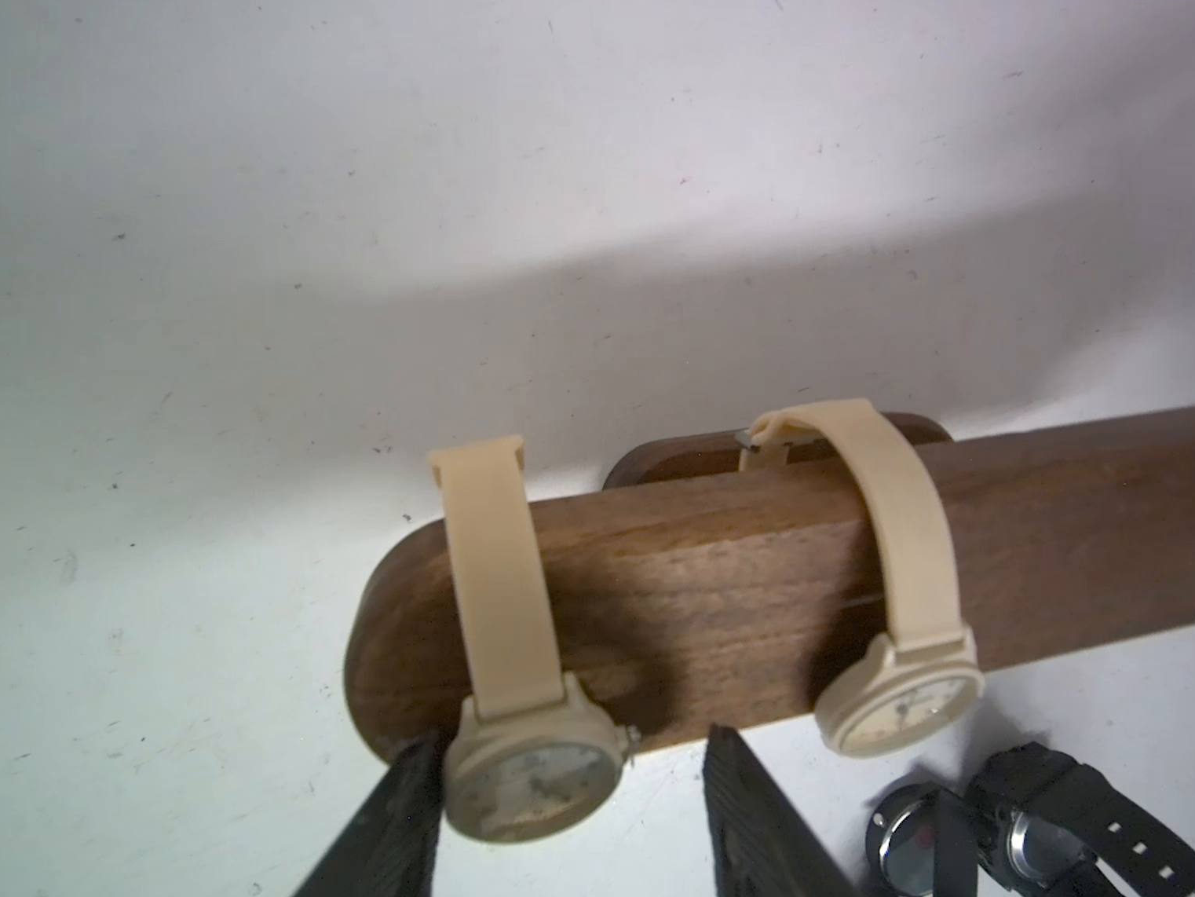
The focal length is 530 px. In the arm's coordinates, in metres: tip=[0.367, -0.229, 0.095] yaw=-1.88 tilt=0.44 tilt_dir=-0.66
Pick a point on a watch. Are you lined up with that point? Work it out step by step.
Watch: at (531, 780)
Spot straight below the gripper: (580, 756)
Error right in the image ≈ -0.009 m
Error up in the image ≈ 0.003 m
Image right, in the arm's axes = (cos(yaw), sin(yaw)) = (cos(-1.88), sin(-1.88)) = (-0.304, -0.953)
Image up, in the arm's axes = (-sin(yaw), cos(yaw)) = (0.953, -0.304)
Move = error right × image right + error up × image up = -0.009 × (-0.304, -0.953) + 0.003 × (0.953, -0.304) = (0.006, 0.008) m
New position = tip + move = (0.367, -0.229) + (0.006, 0.008) = (0.373, -0.221) m
Length of the move = √(0.006² + 0.008²) = 0.010 m
Lined up (within 0.02 m)? 0.010 < 0.02, so yes
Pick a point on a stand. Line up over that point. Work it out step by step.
Stand: at (715, 596)
Spot straight below the gripper: (580, 756)
Error right in the image ≈ 0.024 m
Error up in the image ≈ 0.027 m
Image right, in the arm's axes = (cos(yaw), sin(yaw)) = (cos(-1.88), sin(-1.88)) = (-0.304, -0.953)
Image up, in the arm's axes = (-sin(yaw), cos(yaw)) = (0.953, -0.304)
Move = error right × image right + error up × image up = 0.024 × (-0.304, -0.953) + 0.027 × (0.953, -0.304) = (0.018, -0.031) m
New position = tip + move = (0.367, -0.229) + (0.018, -0.031) = (0.385, -0.260) m
Length of the move = √(0.018² + (-0.031)²) = 0.036 m
Lined up before moving (within 0.02 m)? 0.036 ≥ 0.02, so no
